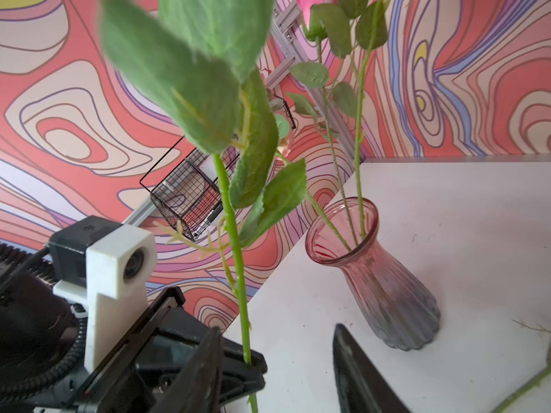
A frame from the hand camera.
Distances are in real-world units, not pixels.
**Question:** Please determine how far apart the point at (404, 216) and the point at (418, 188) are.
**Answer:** 3.3 inches.

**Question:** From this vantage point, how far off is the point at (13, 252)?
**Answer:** 6.1 inches.

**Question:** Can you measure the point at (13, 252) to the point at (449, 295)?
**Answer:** 19.6 inches.

